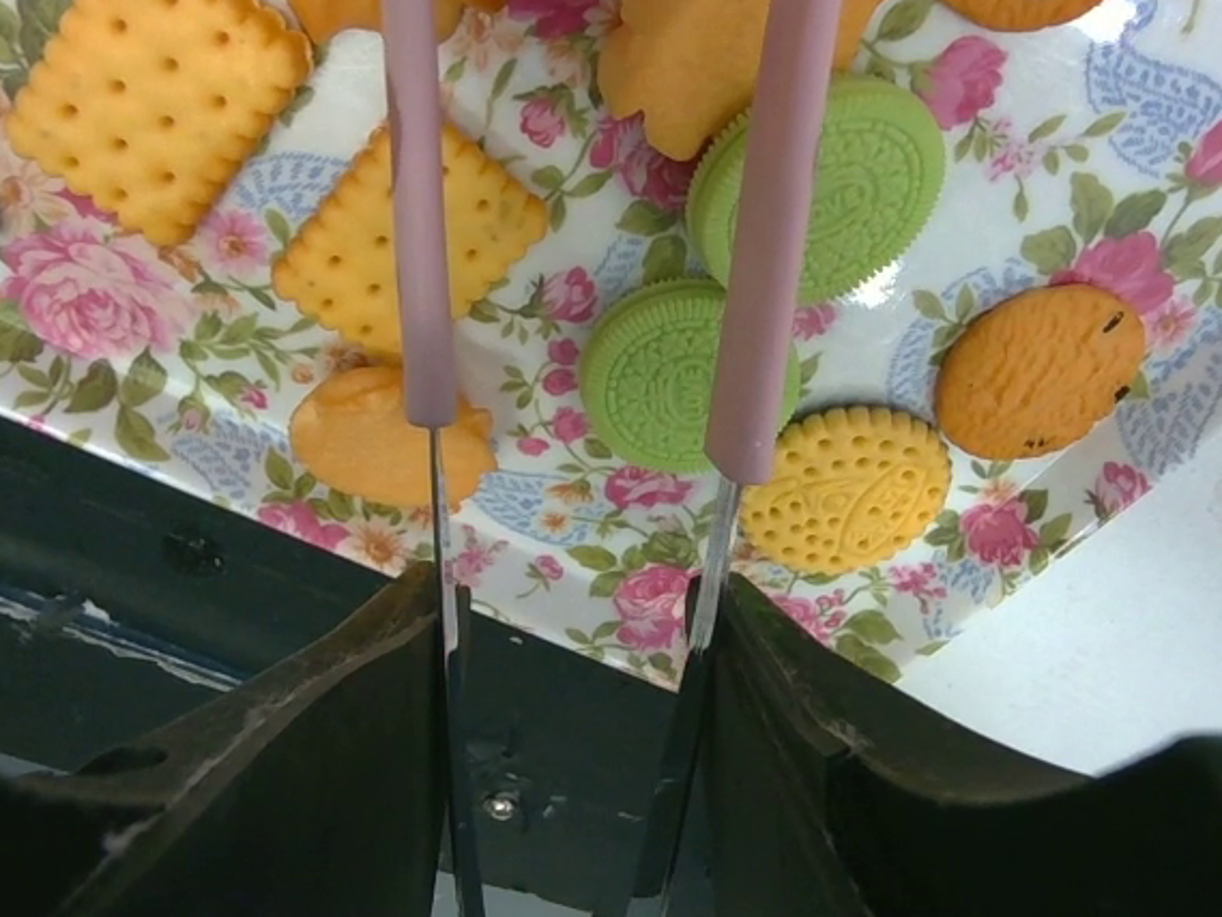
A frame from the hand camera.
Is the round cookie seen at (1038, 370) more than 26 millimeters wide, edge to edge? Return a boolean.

True

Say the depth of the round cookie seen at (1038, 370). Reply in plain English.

The round cookie seen at (1038, 370) sits 190 millimeters from the camera.

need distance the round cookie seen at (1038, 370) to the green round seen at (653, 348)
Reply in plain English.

Measured point to point, the round cookie seen at (1038, 370) and the green round seen at (653, 348) are 79 millimeters apart.

